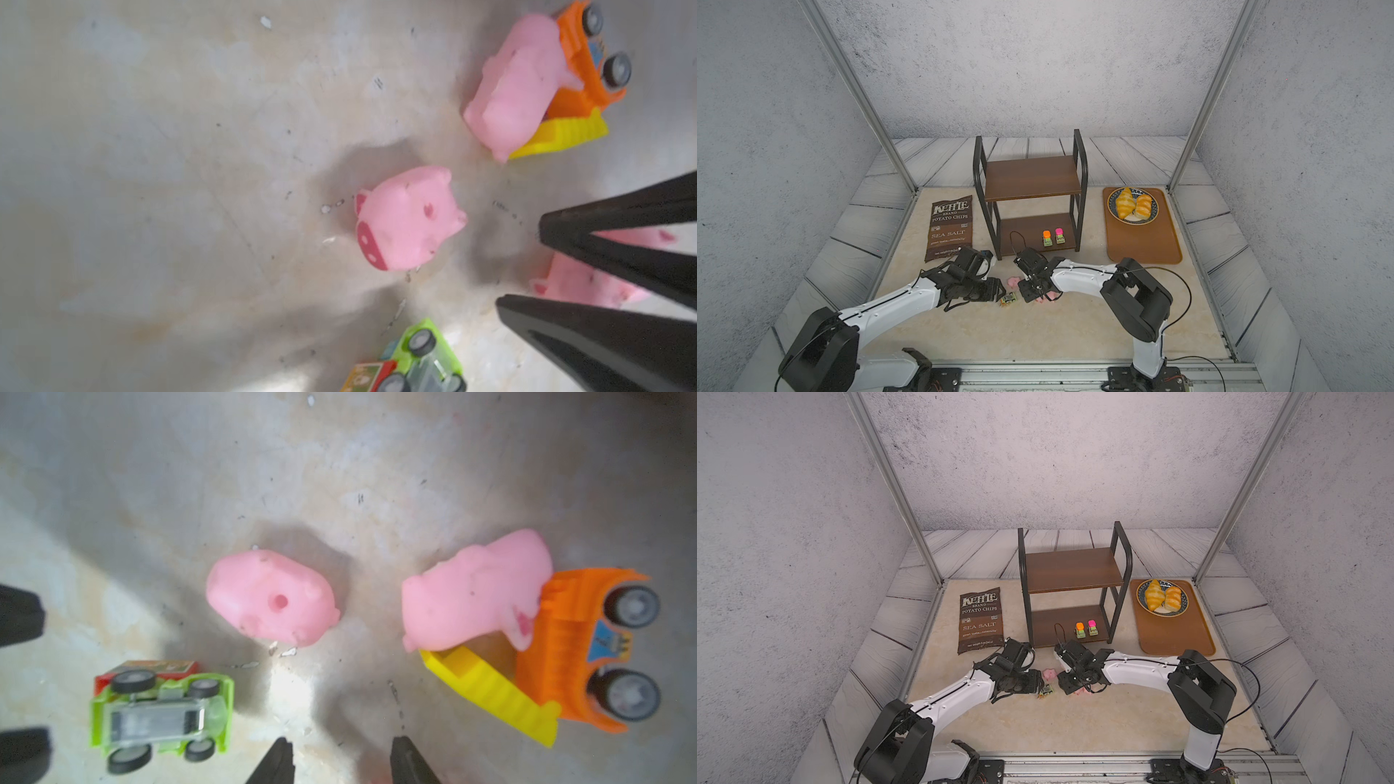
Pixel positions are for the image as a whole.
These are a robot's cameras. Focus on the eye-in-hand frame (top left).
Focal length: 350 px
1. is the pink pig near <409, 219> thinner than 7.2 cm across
yep
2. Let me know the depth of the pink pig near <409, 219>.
0.116 m
